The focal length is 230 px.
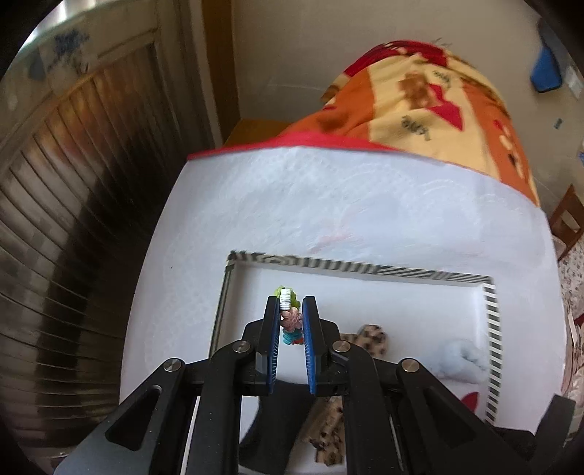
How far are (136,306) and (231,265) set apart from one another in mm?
126

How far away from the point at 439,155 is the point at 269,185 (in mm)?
248

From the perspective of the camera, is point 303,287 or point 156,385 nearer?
point 156,385

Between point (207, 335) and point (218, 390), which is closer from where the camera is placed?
point (218, 390)

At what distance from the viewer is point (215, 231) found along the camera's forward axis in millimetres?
246

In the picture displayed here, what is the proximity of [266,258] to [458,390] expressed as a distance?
282 millimetres

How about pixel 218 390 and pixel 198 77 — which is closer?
pixel 218 390

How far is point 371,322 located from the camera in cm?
21.4

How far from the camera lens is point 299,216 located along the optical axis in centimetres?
24.8

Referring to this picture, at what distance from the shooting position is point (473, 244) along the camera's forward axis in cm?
23.9

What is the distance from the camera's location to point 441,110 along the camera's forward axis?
10.15 inches

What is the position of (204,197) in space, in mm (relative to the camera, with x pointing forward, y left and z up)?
(260, 109, 59)

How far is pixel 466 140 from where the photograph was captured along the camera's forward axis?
25.4 centimetres

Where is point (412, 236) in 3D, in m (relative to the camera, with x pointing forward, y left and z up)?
(0.242, -0.144, 0.010)

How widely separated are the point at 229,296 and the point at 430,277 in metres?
0.22

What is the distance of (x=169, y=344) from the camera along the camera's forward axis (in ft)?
0.62

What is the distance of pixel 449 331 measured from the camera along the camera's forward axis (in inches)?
8.23

